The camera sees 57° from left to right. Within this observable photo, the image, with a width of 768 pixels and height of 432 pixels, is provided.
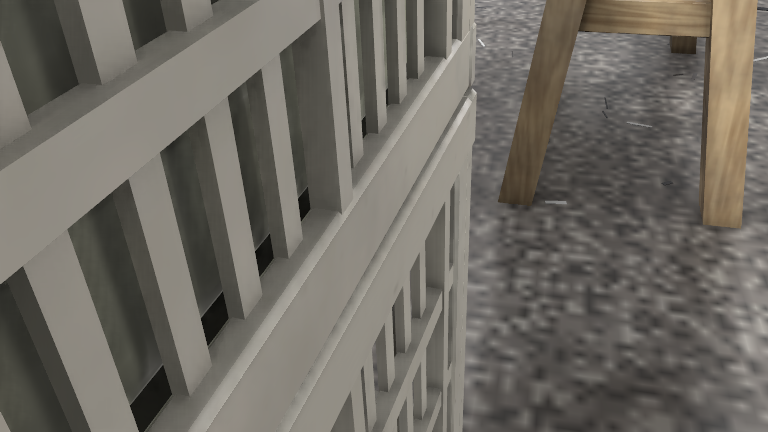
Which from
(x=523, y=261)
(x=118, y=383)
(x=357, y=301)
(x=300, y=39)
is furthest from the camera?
(x=523, y=261)

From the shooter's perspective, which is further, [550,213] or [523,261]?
[550,213]

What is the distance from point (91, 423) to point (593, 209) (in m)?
0.737

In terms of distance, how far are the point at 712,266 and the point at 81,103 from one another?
2.321ft

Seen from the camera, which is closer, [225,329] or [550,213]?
[225,329]

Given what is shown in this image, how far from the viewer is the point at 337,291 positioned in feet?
0.615

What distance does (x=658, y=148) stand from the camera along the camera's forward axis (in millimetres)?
897

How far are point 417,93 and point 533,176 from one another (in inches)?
21.99

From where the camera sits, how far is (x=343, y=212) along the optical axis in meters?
0.186

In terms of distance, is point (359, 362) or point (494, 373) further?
point (494, 373)

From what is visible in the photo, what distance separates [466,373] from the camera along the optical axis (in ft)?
1.938

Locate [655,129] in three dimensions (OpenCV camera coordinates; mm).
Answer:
(363, -116, 940)

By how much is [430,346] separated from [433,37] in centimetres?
15.8

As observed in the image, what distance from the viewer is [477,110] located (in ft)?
3.313

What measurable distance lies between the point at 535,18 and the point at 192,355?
130.4 cm

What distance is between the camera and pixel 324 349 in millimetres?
186

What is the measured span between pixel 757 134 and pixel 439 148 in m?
0.798

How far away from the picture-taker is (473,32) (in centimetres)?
30.5

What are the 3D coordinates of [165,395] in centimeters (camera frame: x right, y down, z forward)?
(-4.9, 4.0, 15.8)

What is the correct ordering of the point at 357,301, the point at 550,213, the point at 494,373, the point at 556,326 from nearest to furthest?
the point at 357,301
the point at 494,373
the point at 556,326
the point at 550,213

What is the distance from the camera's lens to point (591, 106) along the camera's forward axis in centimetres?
100.6

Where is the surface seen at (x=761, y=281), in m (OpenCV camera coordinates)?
(0.362, 0.063, 0.674)

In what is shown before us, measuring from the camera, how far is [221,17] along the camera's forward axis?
12.1cm
